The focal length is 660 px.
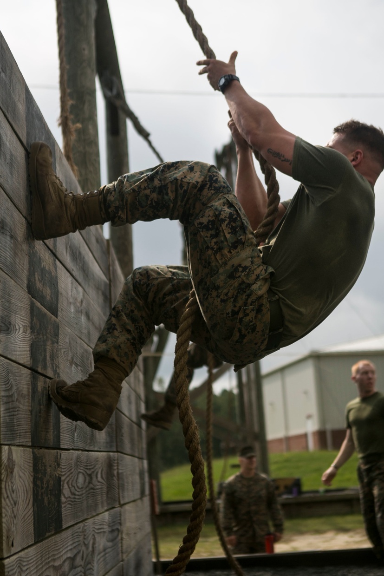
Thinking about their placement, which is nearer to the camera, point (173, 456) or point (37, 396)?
point (37, 396)

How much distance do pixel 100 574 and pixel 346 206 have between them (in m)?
1.53

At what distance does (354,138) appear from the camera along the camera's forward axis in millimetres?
2448

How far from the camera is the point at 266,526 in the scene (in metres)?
6.54

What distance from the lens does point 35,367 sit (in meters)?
1.73

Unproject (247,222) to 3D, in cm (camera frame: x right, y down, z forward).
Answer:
(18, -21, 212)

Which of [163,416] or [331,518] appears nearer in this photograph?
[163,416]

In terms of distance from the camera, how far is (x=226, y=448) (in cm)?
1059

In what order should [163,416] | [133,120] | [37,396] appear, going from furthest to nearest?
[133,120] > [163,416] > [37,396]

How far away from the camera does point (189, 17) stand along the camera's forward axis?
2585mm

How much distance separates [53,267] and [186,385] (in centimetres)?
54

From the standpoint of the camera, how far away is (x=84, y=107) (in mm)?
4010

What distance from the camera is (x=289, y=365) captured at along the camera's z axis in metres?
22.3

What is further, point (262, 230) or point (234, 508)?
point (234, 508)

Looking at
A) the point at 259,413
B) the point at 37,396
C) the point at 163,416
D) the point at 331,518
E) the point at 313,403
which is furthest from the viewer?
the point at 313,403

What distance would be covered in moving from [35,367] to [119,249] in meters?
4.12

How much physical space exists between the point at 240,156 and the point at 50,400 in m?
1.56

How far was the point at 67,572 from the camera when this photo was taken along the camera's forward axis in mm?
1821

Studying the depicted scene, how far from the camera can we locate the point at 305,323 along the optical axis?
7.36ft

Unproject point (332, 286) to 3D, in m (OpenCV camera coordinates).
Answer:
(0.47, -0.01, 2.24)

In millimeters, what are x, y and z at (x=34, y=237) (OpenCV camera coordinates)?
(-443, -141, 1846)

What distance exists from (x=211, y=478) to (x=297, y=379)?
1823cm

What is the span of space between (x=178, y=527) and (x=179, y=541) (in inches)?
30.3
